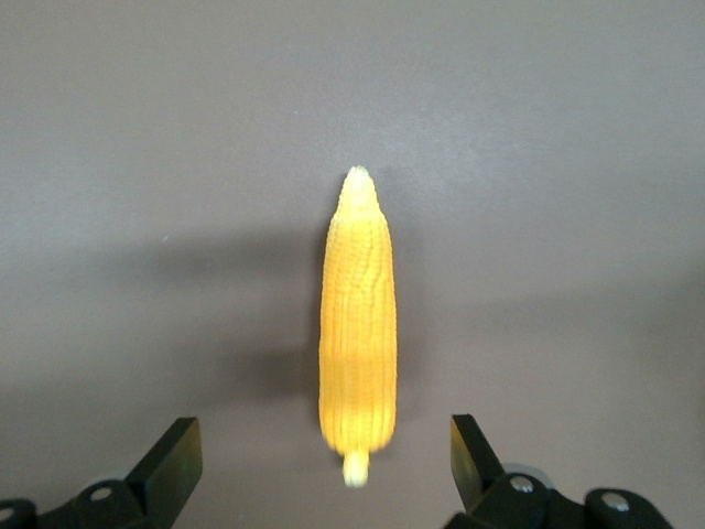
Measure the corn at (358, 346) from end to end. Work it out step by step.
Actual size ≈ 20.2 cm
Endpoints: (358, 166), (358, 486)
Size in pixels = 486 - 166 = 320 px
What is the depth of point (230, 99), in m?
0.270
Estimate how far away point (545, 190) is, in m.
0.284
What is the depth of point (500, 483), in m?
0.106
